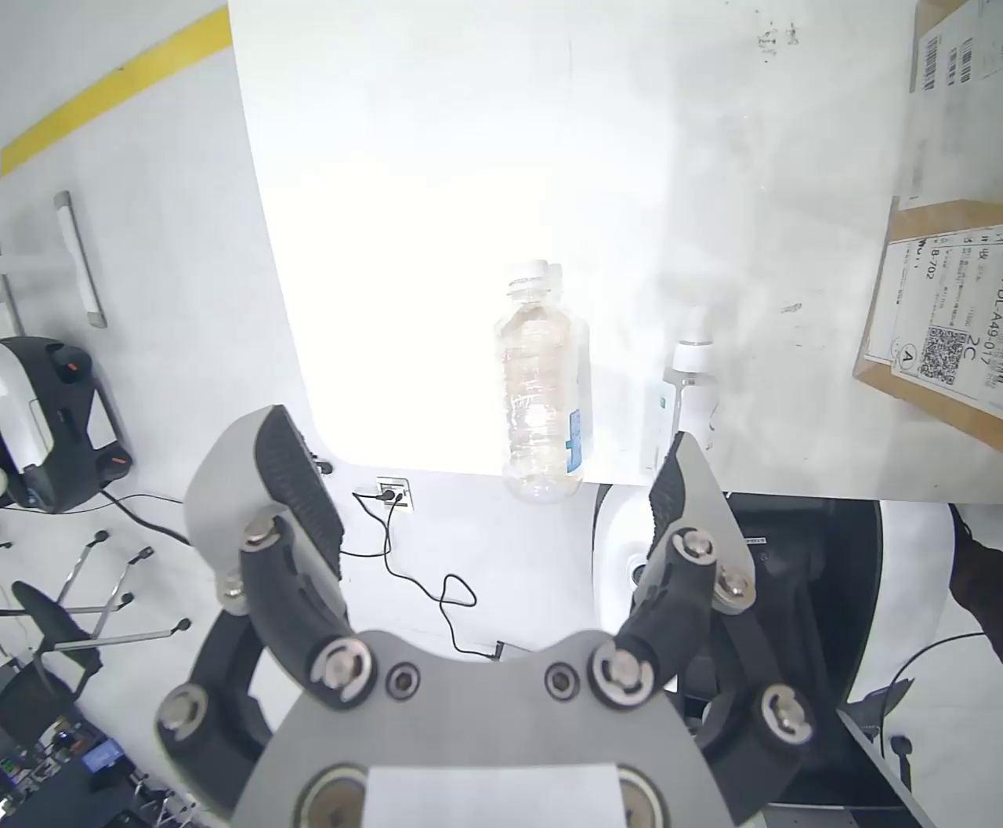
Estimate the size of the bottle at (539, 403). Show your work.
Actual size ≈ 17.6 cm
Endpoints: (534, 261), (544, 502)
Size in the image = √((544 - 534)² + (502 - 261)²) = 241 px
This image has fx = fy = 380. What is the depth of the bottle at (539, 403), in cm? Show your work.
Depth = focal length · actual size / size in the image = 380 · 17.6 / 241 = 27.8 cm
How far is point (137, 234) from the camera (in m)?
1.160
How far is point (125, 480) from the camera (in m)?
1.612
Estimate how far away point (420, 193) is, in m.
0.295
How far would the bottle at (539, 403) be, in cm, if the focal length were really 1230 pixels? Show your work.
Depth = focal length · actual size / size in the image = 1230 · 17.6 / 241 = 89.8 cm
